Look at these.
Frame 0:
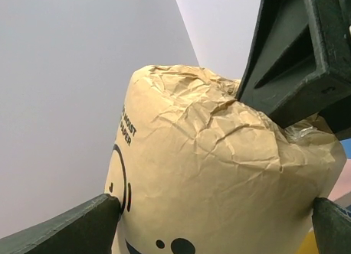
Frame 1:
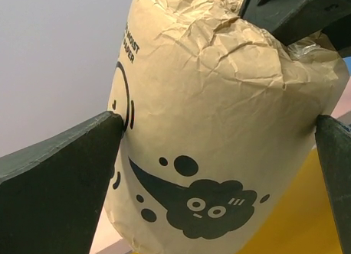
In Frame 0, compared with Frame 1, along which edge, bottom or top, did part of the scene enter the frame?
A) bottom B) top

B

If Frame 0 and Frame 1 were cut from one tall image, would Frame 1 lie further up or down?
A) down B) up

A

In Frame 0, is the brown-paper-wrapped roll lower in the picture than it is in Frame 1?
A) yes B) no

A

